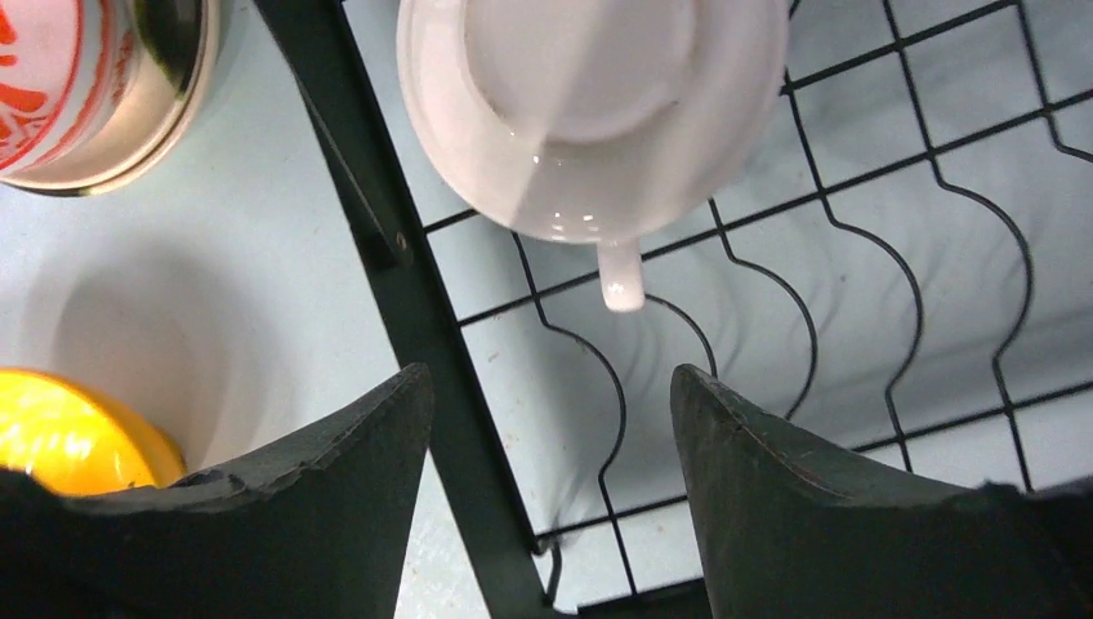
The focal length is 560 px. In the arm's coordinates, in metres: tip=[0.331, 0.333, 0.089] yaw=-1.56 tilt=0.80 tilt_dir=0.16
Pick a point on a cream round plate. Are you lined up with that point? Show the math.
Cream round plate: pixel (146, 128)
Where the gripper would land if lowered vertically: (580, 336)
Gap right in the picture ≈ -0.174 m
Gap up in the picture ≈ 0.087 m
Picture right, in the arm's axes = (cos(yaw), sin(yaw)) = (cos(-1.56), sin(-1.56)) = (0.011, -1.000)
Picture up, in the arm's axes = (-sin(yaw), cos(yaw)) = (1.000, 0.011)
Move = gap right · picture right + gap up · picture up = -0.174 · (0.011, -1.000) + 0.087 · (1.000, 0.011) = (0.085, 0.175) m
Goal = tip + move = (0.331, 0.333) + (0.085, 0.175) = (0.416, 0.508) m
Length of the move = √(0.085² + 0.175²) = 0.195 m
Lined up (within 0.02 m)? 0.195 ≥ 0.02, so no
